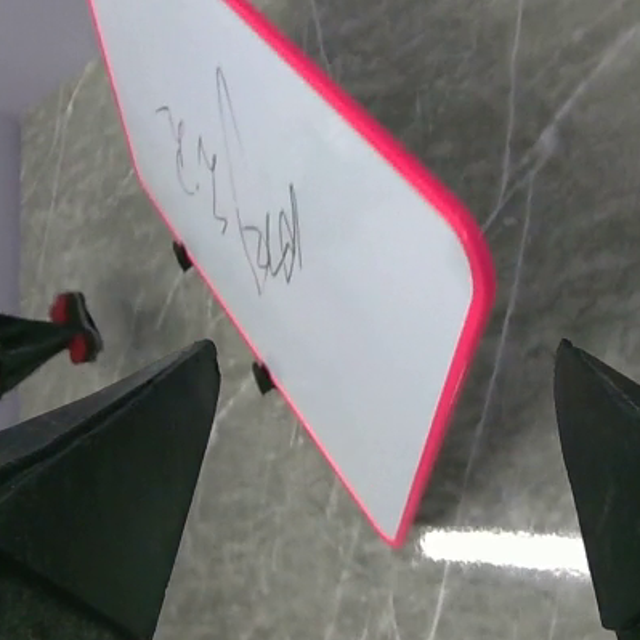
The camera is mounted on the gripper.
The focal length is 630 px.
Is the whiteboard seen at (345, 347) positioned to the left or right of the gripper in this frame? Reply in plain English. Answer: To reach the whiteboard seen at (345, 347), the hand has to go left.
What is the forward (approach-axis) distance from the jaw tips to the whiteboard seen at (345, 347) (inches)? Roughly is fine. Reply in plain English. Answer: The along-axis distance from the fingertips to the whiteboard seen at (345, 347) works out to 4 inches.
